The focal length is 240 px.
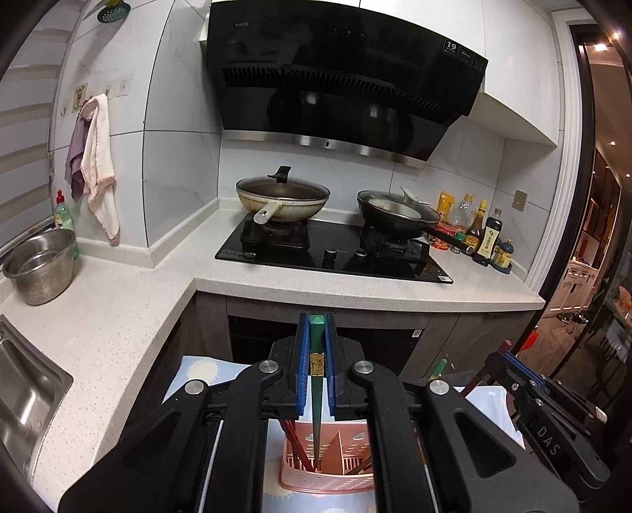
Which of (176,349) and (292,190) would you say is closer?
(176,349)

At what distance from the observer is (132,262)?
1.733 feet

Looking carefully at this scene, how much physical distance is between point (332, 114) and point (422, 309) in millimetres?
750

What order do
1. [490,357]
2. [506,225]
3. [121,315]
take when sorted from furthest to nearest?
[506,225] → [121,315] → [490,357]

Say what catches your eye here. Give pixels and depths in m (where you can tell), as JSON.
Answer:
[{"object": "green chopstick", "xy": [316, 395], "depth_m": 0.108}, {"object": "pink basket", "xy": [292, 480]}]

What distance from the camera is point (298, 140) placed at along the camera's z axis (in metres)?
0.918

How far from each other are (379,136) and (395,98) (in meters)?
0.193

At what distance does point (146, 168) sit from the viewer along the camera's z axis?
458 mm

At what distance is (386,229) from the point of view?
80.1 centimetres

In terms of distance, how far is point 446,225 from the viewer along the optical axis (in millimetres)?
1023

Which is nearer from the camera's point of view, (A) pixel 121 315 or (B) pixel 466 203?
(A) pixel 121 315

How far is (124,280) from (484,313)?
3.599 ft

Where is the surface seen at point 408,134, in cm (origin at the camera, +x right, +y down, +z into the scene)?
(37.1, -49.3, 84.7)

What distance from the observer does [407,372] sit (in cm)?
78.9

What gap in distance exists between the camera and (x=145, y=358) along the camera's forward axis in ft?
1.046

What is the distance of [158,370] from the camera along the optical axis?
13.99 inches

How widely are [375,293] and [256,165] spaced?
76.1 centimetres

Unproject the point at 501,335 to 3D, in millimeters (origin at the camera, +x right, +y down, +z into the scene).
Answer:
(768, 329, 754)
